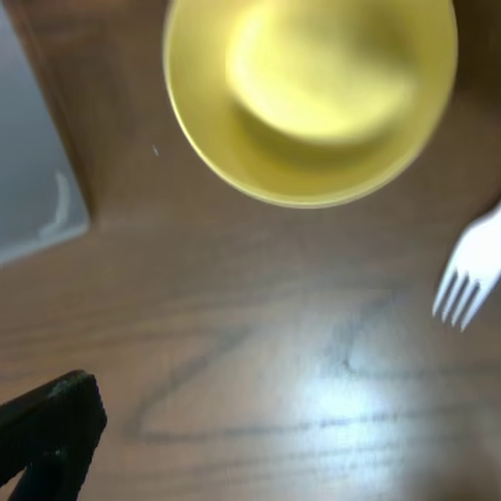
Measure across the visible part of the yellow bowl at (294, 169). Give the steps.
Physical size ≈ 11.3 cm
Edges: (173, 103), (446, 103)
Size in pixels = 446 - 173 = 273 px
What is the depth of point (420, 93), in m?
0.204
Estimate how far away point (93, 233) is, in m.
0.259
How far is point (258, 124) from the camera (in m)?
0.231
